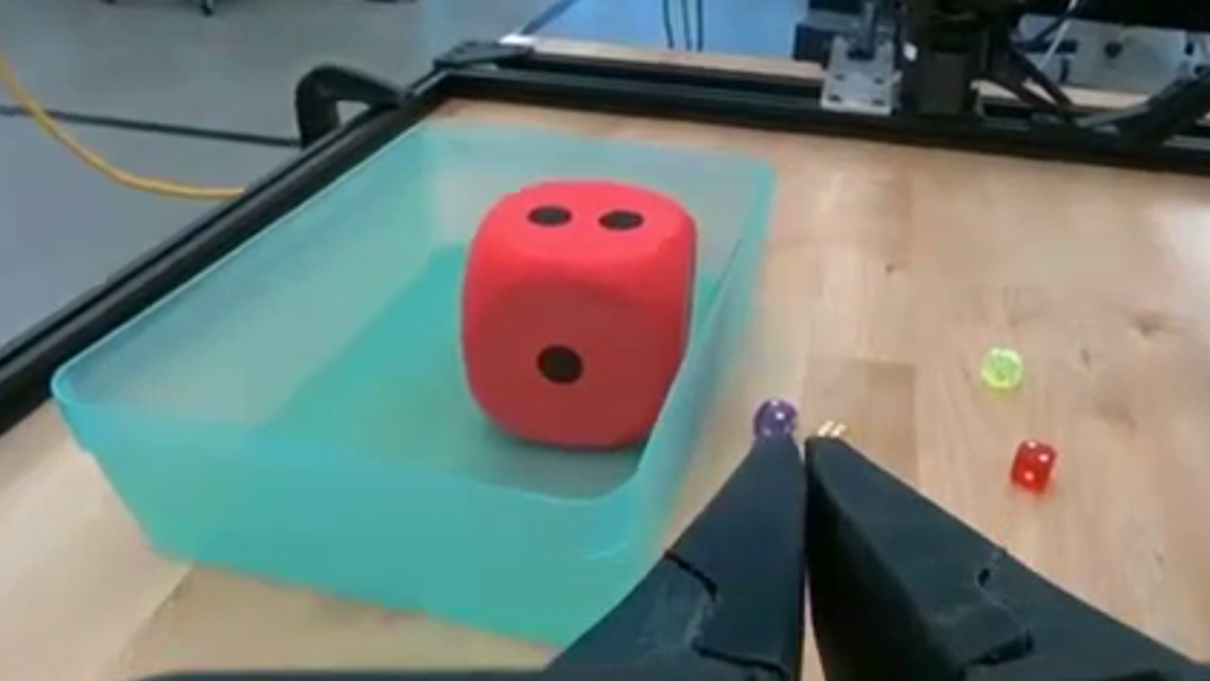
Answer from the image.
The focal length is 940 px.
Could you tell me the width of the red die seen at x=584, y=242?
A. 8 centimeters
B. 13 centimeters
A.
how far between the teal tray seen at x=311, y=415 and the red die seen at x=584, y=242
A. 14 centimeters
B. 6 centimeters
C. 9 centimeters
A.
